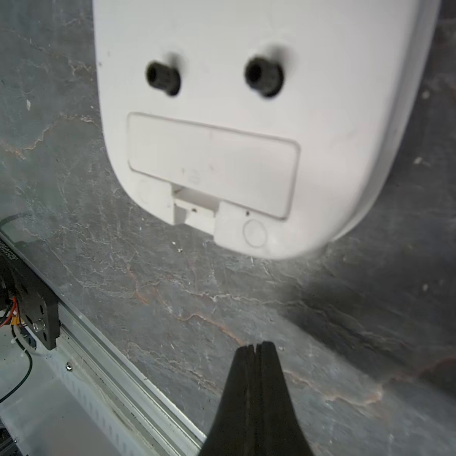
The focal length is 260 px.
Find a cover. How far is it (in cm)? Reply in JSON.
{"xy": [211, 158], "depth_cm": 6.9}
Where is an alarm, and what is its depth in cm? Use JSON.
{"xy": [251, 99], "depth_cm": 6.0}
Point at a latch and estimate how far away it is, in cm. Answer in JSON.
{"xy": [196, 198], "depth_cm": 7.7}
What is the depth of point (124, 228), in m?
0.163
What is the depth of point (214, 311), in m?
0.138
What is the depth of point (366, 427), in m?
0.107
